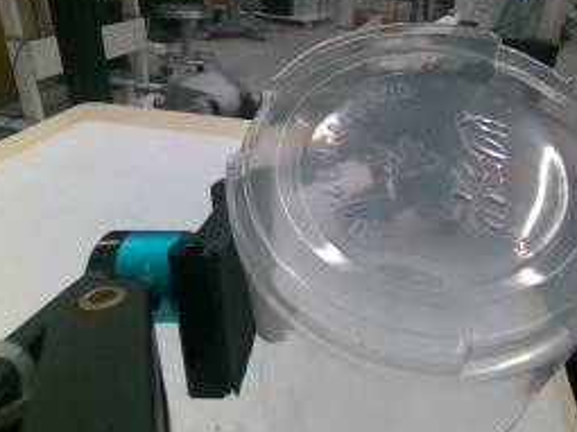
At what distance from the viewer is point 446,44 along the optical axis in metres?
0.09

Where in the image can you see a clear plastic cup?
(444, 188)

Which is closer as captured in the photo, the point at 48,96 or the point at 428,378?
the point at 428,378

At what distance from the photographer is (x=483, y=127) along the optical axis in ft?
0.27

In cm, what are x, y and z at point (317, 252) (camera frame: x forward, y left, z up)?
(7.6, -0.5, -0.6)

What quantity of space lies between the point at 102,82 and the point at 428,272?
1.45 metres

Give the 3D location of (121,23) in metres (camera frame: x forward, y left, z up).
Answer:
(2.413, 0.777, 0.909)

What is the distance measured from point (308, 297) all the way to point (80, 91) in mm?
1439

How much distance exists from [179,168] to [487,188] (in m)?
0.47

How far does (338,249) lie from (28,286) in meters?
0.34

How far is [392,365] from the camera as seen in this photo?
68mm

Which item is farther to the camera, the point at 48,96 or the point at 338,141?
the point at 48,96

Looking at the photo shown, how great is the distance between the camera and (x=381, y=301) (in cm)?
7.1

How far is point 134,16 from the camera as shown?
8.382ft

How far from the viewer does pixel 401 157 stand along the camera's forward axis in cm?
8.2

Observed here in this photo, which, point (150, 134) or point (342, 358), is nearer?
point (342, 358)

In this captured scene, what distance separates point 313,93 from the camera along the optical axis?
0.296 feet

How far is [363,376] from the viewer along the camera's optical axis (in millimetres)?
73
